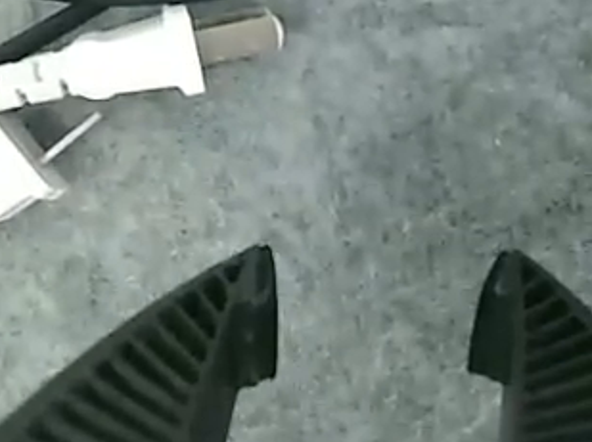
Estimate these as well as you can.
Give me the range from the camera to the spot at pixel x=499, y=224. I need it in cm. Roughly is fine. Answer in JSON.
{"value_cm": 16}
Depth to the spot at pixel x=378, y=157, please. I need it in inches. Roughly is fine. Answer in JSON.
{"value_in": 6}
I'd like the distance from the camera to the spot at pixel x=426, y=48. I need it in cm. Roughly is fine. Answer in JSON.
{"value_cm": 16}
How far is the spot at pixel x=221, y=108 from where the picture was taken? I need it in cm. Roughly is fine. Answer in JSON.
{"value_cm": 17}
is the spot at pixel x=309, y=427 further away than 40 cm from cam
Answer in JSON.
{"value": false}
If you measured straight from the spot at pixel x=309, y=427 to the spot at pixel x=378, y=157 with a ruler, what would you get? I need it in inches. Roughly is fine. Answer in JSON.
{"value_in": 2}
